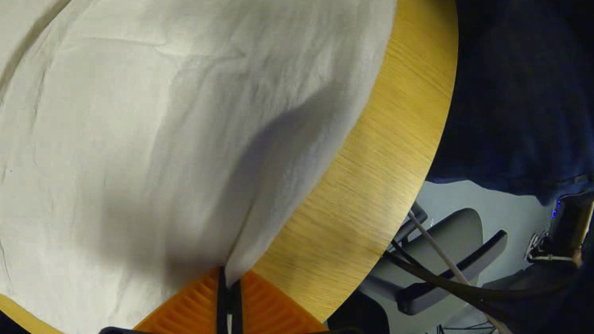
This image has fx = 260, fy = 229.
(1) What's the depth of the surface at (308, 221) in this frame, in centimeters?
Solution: 12.8 cm
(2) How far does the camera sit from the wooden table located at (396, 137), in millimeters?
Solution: 135 mm
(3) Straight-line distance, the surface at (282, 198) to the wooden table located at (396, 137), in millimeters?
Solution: 74 mm
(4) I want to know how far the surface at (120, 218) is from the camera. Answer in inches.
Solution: 4.1 in
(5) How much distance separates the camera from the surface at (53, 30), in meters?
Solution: 0.078 m
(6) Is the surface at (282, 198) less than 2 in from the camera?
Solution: no
